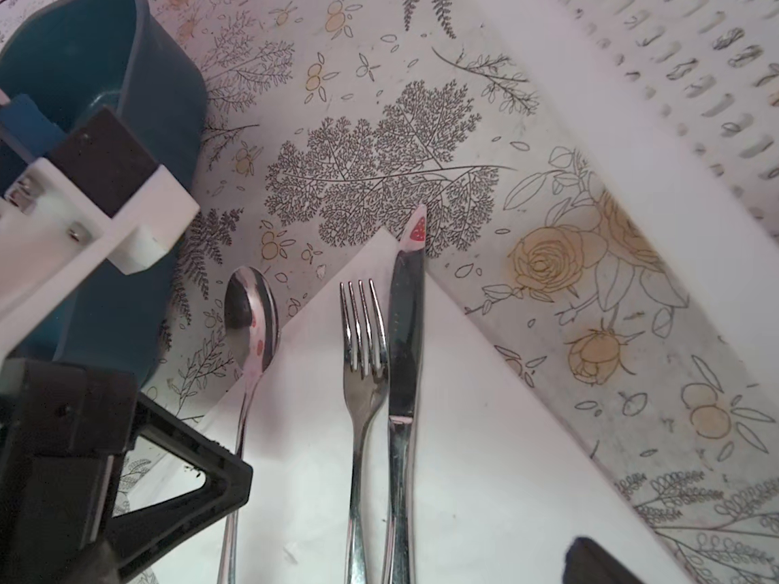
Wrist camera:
1. If the spoon at column 250, row 304 were removed, would the number of items to the right of the gripper, from the camera's view, go down?
no
2. Moving sideways, through which edge could the spoon at column 250, row 304 leave the frame after the shorter trip: right or left?
left
